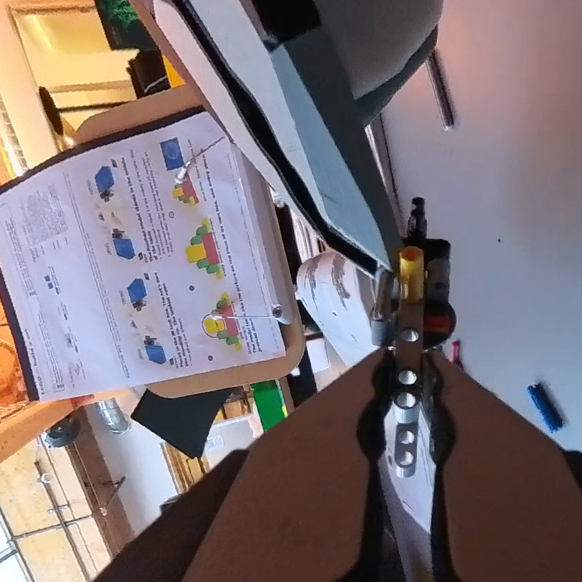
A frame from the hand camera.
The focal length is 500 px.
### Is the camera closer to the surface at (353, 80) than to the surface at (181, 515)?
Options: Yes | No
No

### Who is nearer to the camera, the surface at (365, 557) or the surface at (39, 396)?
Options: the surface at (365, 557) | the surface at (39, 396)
the surface at (365, 557)

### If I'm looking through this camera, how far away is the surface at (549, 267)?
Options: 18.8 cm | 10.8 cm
18.8 cm

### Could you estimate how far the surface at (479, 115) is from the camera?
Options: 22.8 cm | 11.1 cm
22.8 cm

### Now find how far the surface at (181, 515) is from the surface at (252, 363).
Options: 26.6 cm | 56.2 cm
56.2 cm

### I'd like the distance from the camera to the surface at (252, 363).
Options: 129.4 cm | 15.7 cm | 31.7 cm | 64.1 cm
64.1 cm

